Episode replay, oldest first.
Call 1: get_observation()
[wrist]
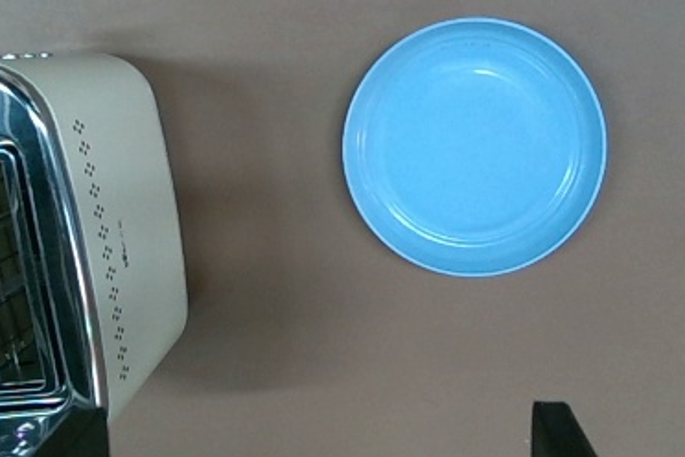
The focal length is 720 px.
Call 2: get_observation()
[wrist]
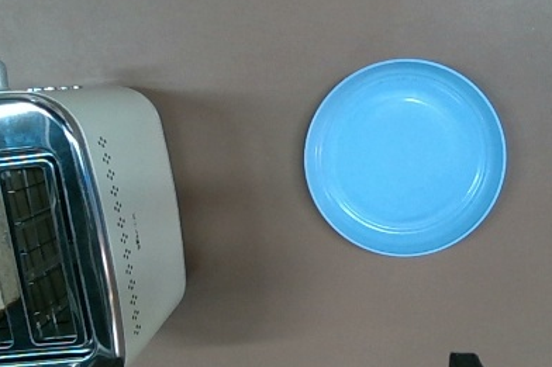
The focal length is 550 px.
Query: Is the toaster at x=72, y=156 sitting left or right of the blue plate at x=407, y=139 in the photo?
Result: left
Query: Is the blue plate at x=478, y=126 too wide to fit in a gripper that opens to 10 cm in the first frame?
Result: yes
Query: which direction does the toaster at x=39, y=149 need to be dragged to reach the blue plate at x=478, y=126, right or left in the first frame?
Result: right
